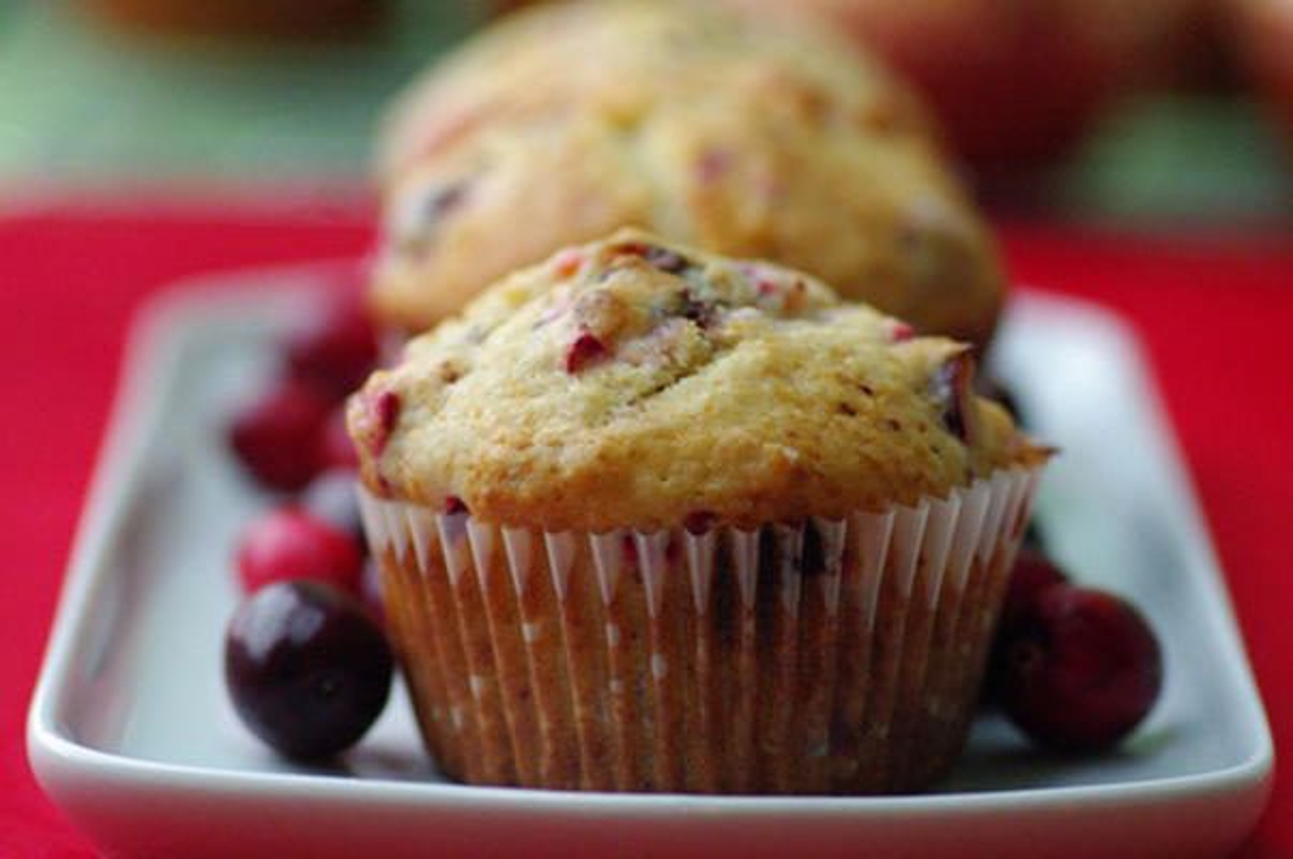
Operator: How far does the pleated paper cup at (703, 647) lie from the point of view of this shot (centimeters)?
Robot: The pleated paper cup at (703, 647) sits about 25.8 cm away.
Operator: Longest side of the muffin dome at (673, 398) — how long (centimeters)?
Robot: About 6.4 cm.
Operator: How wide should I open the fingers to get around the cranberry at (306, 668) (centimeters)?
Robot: 1.7 cm wide.
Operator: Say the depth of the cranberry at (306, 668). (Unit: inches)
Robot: The depth is 10.7 in.
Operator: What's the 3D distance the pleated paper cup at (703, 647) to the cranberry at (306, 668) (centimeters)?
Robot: Estimated: 4.3 cm.
